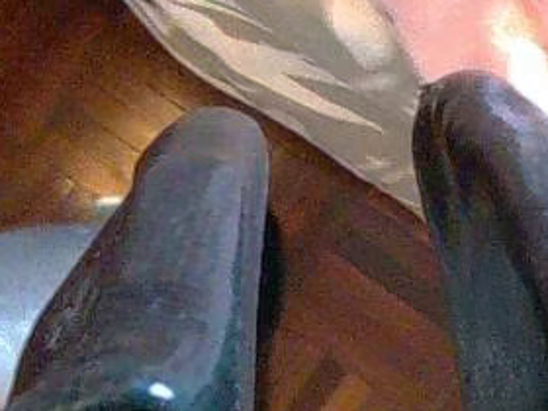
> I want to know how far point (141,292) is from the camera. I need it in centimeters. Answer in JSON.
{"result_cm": 6}
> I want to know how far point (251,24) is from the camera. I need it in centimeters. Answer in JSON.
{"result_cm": 32}
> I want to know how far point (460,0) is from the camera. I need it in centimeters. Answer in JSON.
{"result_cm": 20}
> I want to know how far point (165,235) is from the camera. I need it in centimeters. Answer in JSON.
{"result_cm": 7}
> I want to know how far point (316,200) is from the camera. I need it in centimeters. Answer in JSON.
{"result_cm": 67}
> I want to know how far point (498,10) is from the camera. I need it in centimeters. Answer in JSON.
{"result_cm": 20}
